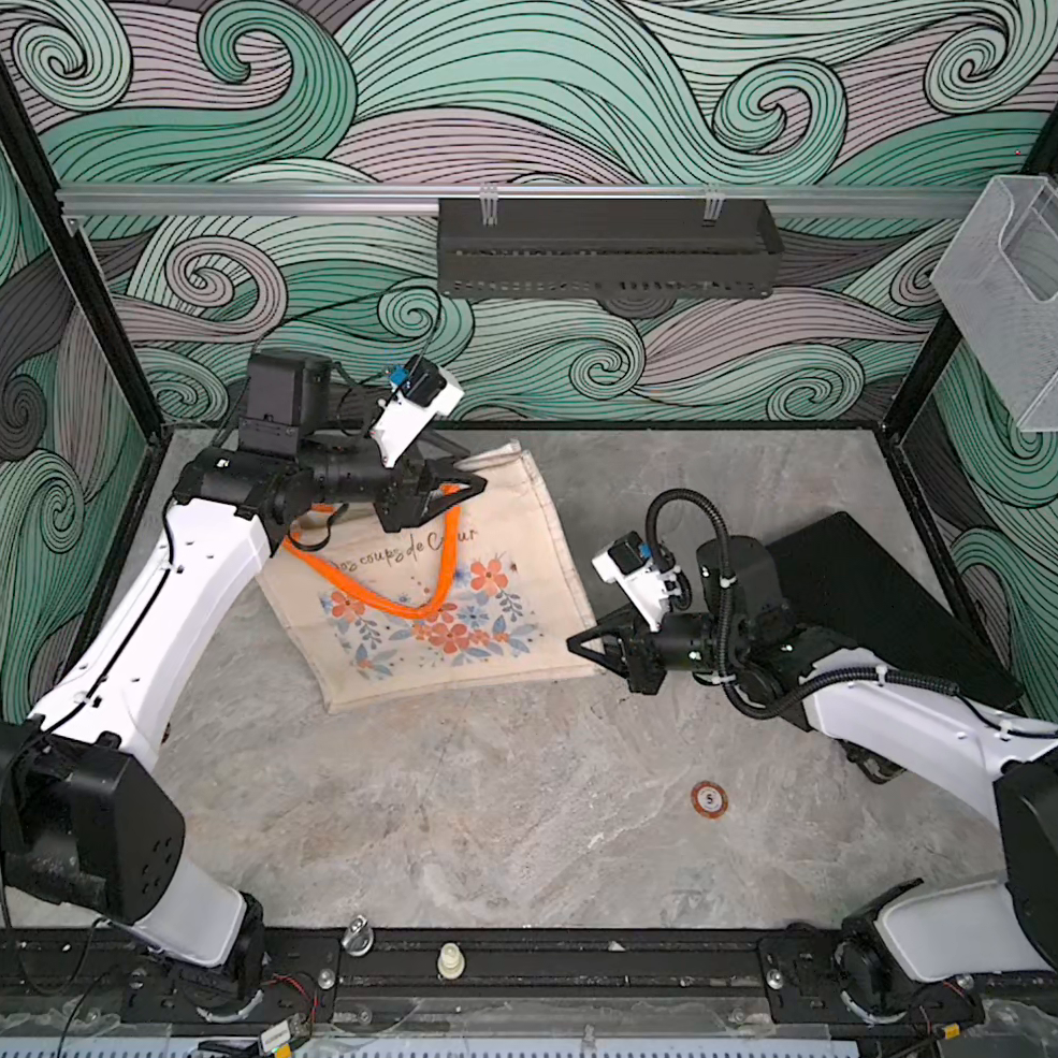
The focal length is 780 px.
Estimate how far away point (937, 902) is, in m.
0.585
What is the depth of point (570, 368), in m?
1.213
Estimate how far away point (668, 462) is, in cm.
120.0
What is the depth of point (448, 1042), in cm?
72.1
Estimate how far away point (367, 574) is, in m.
0.827
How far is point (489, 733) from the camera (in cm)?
92.1
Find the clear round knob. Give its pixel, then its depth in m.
(360, 940), 0.751 m
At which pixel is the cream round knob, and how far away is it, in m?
(452, 964), 0.726 m
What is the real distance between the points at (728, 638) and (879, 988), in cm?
31.2
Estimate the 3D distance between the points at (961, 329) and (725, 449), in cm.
36.1
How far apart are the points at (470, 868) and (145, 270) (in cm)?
86.8
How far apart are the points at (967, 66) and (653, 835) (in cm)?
91.3
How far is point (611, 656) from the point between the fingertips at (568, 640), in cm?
5.0
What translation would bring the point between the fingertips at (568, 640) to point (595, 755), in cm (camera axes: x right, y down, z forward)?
3.8, 14.6, 7.1
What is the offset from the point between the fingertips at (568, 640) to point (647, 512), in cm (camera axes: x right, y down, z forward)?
5.9, -13.9, -11.9
